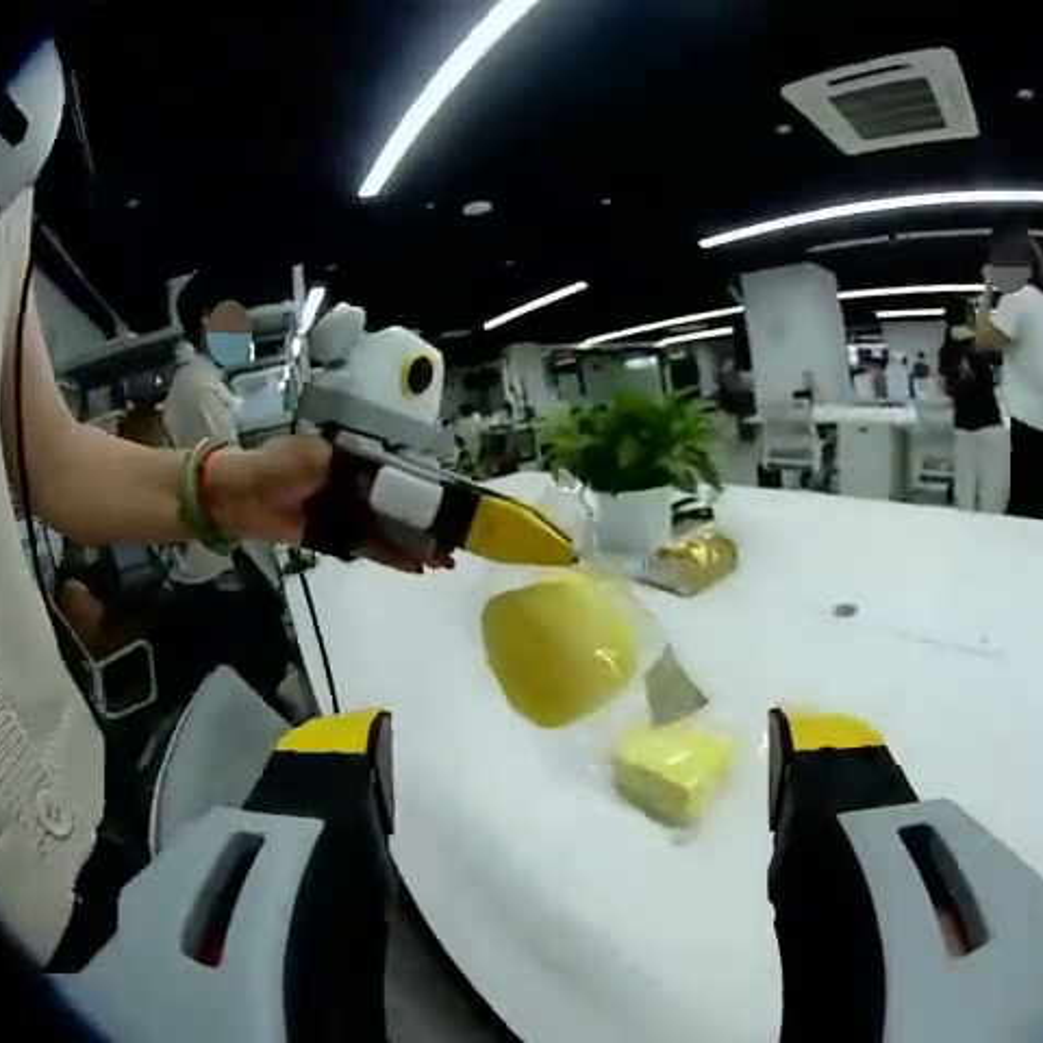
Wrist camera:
Judging by the image, how wide do you think the plant @ 631,444 is?
17.6 cm.
Who's farther from the camera here, the plant @ 631,444 or the round yellow silicone block @ 559,635?
The plant.
How long is it, the plant @ 631,444?
32.0 cm.
